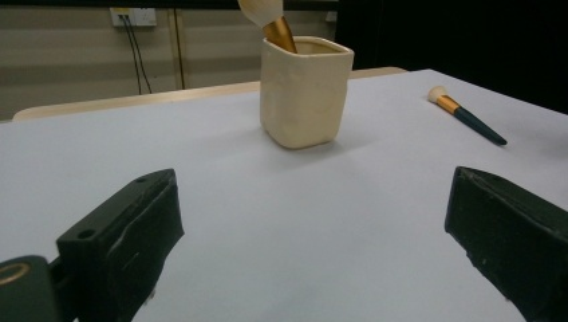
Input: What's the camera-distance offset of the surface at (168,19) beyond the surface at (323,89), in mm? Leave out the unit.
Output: 1000
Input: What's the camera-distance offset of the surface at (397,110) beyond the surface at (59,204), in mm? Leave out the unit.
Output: 225
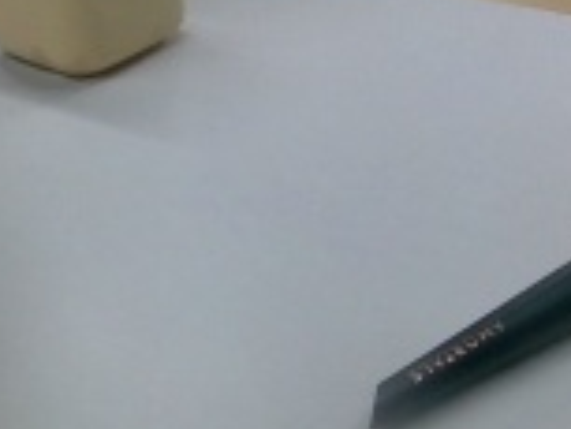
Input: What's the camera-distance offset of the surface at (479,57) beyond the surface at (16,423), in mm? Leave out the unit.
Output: 169
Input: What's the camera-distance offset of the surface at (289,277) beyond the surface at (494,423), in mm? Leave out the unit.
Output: 48
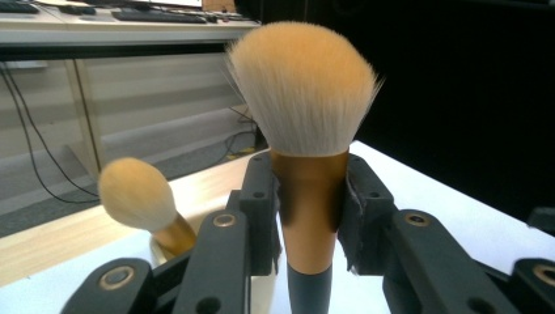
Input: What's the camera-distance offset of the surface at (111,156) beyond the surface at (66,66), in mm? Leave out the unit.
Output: 350
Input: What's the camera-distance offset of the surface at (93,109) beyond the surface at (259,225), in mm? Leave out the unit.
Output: 1171
